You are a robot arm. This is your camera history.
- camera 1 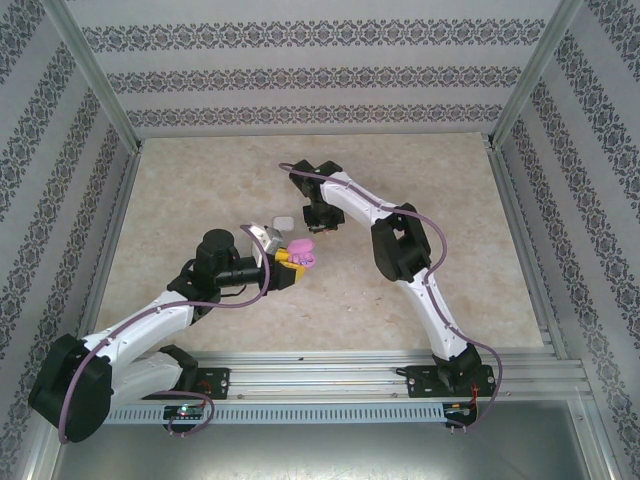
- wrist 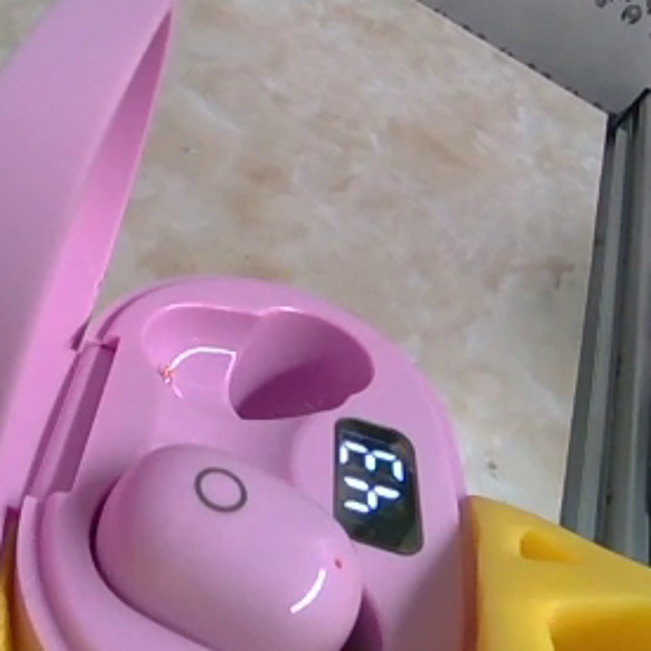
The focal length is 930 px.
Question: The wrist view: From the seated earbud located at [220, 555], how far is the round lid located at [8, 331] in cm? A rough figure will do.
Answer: approx. 2 cm

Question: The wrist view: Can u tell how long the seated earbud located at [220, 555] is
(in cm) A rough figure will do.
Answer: approx. 2 cm

